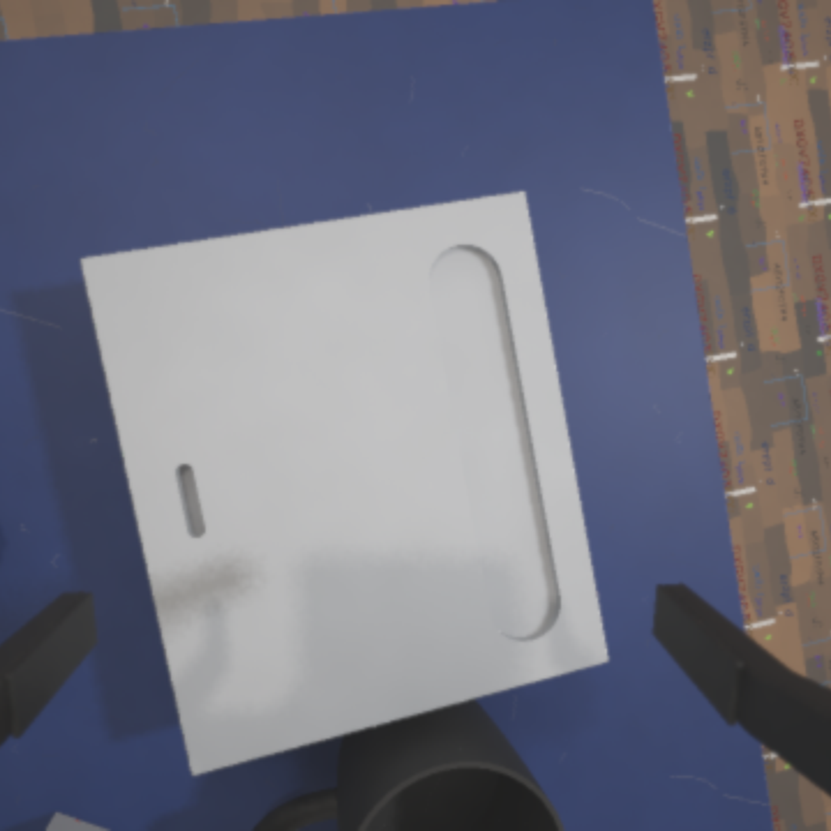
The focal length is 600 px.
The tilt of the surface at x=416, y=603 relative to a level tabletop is 0°.
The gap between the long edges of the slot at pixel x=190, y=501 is 0.6 centimetres.
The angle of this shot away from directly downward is 11°.
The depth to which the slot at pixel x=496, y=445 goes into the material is 0.4 centimetres.
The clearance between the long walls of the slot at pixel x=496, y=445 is 2.6 centimetres.
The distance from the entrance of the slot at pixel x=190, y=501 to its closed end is 0.7 centimetres.
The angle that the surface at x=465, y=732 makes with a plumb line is 2°.
